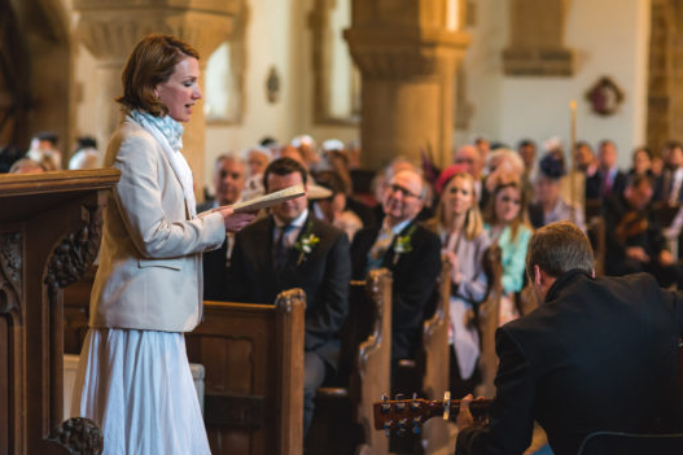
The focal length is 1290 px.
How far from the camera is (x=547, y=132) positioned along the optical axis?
56.5 feet

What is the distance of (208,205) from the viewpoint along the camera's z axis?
6534mm

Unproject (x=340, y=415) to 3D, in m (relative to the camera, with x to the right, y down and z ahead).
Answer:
(-0.01, 0.90, 6.19)

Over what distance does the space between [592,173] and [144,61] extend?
11.5 meters

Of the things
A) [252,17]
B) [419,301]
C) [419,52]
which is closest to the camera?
[419,301]

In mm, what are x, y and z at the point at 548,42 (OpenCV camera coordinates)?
(2757, -2465, 17205)

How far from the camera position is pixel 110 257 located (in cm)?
373

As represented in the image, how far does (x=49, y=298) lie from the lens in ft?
10.5

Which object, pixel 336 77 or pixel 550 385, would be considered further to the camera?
pixel 336 77

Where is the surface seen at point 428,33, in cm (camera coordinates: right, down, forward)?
(73, -163, 1081)

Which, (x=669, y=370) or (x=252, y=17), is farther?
(x=252, y=17)

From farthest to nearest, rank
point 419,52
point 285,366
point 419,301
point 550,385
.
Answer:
point 419,52 > point 419,301 > point 285,366 > point 550,385

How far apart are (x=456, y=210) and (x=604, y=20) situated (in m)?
10.5

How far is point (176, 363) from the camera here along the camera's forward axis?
3776mm

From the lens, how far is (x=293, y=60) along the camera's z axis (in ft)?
58.1

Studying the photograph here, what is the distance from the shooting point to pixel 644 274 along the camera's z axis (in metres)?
3.68

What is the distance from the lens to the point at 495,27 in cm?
1776

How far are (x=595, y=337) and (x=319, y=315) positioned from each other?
7.99 feet

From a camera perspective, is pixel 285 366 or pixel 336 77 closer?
pixel 285 366

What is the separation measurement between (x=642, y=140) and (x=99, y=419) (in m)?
14.6

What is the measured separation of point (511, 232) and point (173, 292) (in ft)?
14.1

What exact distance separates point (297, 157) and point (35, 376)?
5975mm

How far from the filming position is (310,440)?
6.41 m
